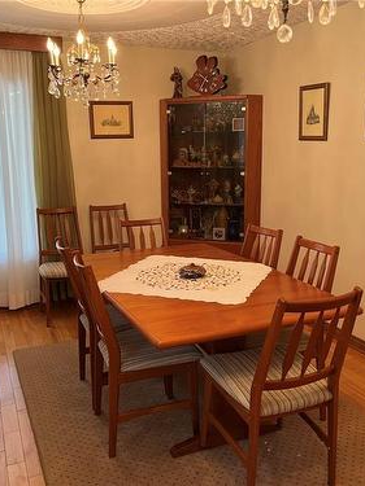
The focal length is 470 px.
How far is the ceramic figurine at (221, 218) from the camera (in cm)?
443.8
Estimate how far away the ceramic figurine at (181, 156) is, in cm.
440.2
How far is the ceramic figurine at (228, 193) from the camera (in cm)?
437.9
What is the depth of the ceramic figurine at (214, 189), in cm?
443.0
